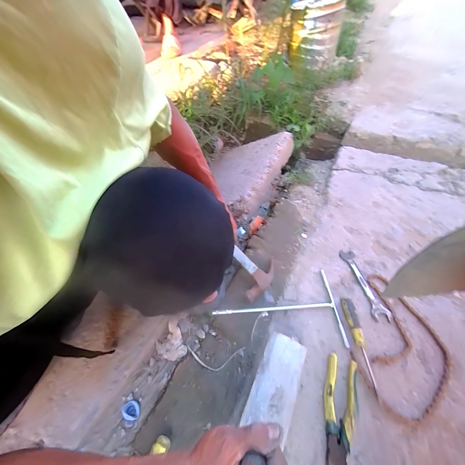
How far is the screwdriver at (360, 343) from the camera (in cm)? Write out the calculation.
Edges: (342, 298), (377, 396)
Actual size across the line of sight ~ 21.7 cm
Size in the image = sqrt((377 - 342)**2 + (396 - 298)**2) = 104 px
Focal length ~ 210 px
Depth = focal length * actual size / size in the image = 210 * 21.7 / 104 = 43.8 cm
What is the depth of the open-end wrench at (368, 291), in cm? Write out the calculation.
Edges: (344, 251), (389, 322)
Actual size across the line of sight ~ 21.1 cm
Size in the image = sqrt((389 - 344)**2 + (322 - 251)**2) = 84 px
Depth = focal length * actual size / size in the image = 210 * 21.1 / 84 = 52.8 cm
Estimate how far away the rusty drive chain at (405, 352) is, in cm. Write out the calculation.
Edges: (386, 278), (391, 417)
Actual size across the line of sight ~ 29.0 cm
Size in the image = sqrt((391 - 386)**2 + (417 - 278)**2) = 139 px
Depth = focal length * actual size / size in the image = 210 * 29.0 / 139 = 43.8 cm
